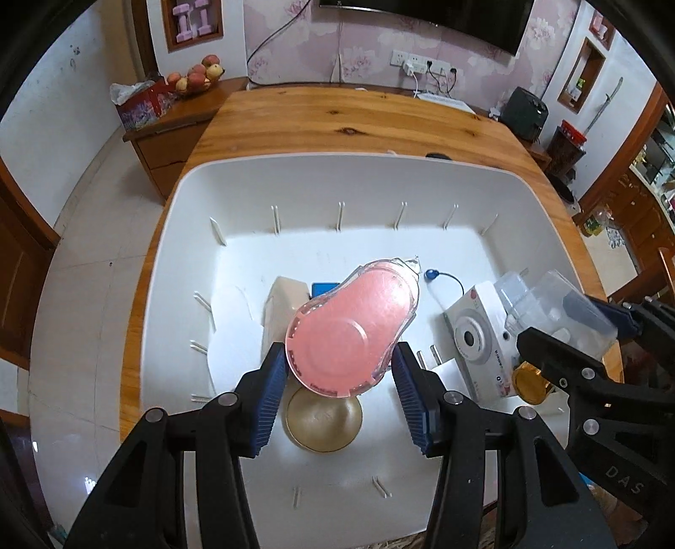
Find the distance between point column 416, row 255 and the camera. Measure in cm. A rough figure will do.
25 centimeters

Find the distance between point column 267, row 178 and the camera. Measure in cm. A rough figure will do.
19 centimeters

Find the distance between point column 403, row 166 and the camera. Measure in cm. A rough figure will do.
19 centimeters

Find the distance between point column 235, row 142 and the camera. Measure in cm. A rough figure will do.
31 centimeters

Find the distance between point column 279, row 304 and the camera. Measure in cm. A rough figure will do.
16 centimeters

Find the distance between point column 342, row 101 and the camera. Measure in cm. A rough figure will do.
40 centimeters

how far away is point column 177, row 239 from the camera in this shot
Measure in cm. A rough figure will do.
15 centimeters

